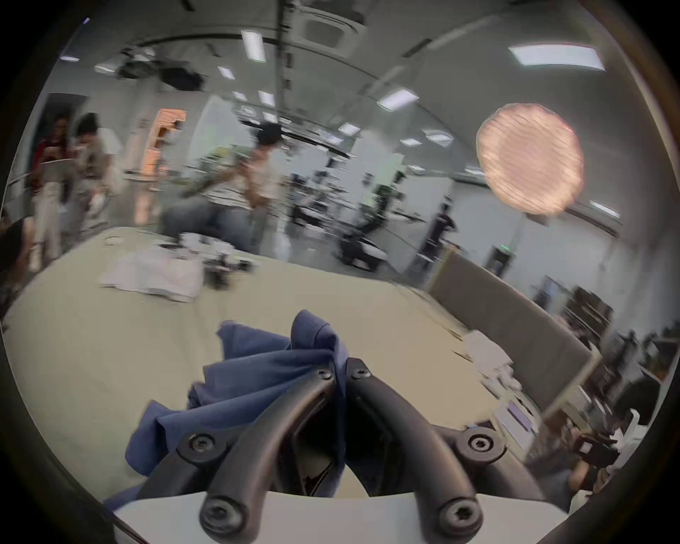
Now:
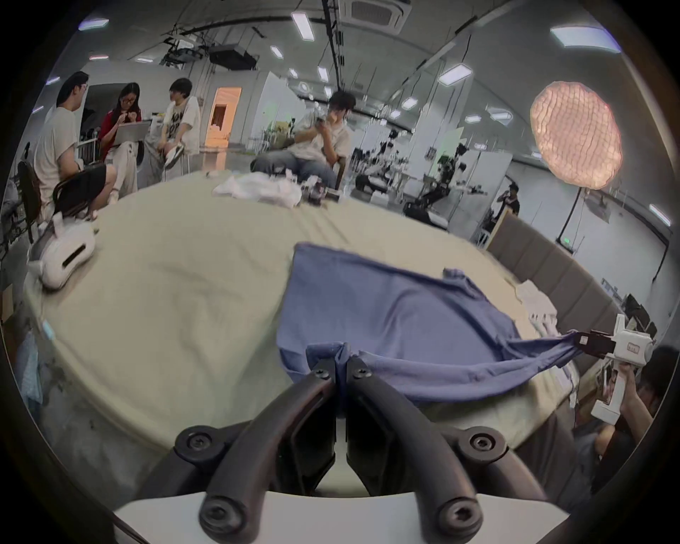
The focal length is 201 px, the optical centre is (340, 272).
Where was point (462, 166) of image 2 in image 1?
[400, 195]
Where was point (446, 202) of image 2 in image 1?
[383, 231]
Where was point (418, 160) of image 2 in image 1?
[354, 188]
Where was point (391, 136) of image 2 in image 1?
[328, 165]
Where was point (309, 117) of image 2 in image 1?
[231, 153]
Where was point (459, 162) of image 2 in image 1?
[397, 191]
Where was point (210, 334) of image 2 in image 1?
out of view
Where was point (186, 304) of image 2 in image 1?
out of view
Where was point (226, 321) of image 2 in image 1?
out of view
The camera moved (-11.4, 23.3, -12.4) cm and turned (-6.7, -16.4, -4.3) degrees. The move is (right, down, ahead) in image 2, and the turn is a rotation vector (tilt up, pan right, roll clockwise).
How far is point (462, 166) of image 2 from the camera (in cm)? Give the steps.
In image 1: (400, 195)
Lens distortion: too large to triangulate
Depth by eye ≈ 216.9 cm
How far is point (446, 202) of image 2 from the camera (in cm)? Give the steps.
In image 1: (383, 231)
Lens distortion: too large to triangulate
Depth by eye ≈ 366.2 cm
